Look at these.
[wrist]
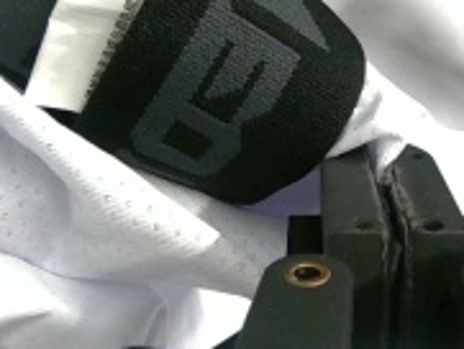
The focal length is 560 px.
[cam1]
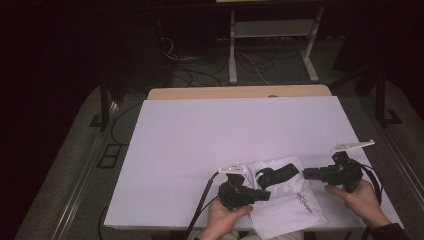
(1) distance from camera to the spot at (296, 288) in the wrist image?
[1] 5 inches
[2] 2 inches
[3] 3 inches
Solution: [3] 3 inches
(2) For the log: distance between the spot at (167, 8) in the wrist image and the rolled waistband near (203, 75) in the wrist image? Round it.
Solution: 1 inch
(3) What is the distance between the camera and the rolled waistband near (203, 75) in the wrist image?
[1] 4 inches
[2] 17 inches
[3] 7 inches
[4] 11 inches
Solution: [1] 4 inches
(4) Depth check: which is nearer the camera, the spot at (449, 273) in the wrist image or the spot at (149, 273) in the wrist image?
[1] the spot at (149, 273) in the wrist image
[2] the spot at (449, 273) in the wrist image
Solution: [2] the spot at (449, 273) in the wrist image
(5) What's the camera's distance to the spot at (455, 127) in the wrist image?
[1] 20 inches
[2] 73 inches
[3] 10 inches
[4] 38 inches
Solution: [3] 10 inches
